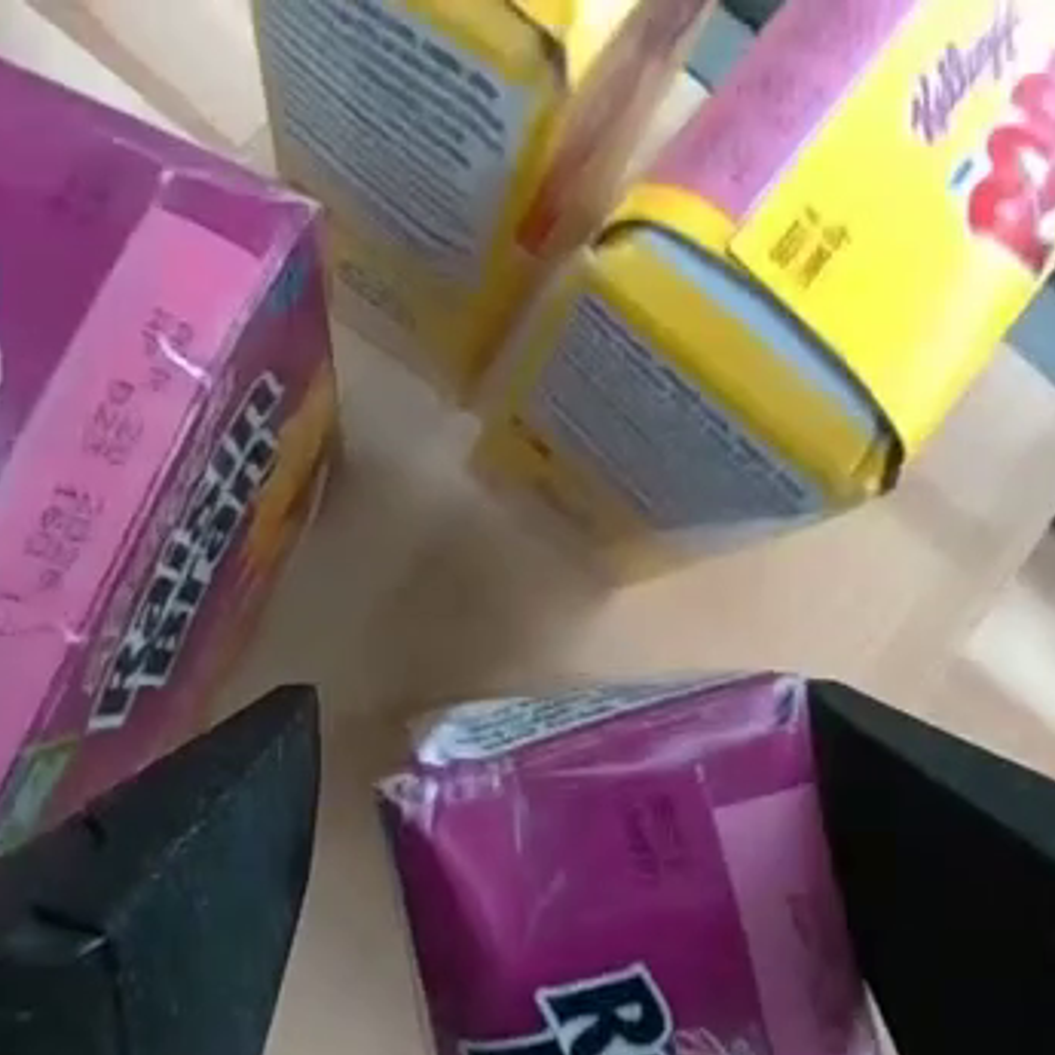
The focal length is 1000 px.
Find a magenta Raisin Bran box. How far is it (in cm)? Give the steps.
Pixel: (600, 811)
Opposite edges: (417, 952), (831, 869)
Apparent size = √((831 - 417)² + (952 - 869)²) = 422 px
Actual size ≈ 3.8 cm
Distance = focal length · actual size / apparent size = 1000 · 3.8 / 422 = 9.0 cm
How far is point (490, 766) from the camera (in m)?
0.086
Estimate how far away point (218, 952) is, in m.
0.075
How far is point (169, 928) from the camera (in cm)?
6.6
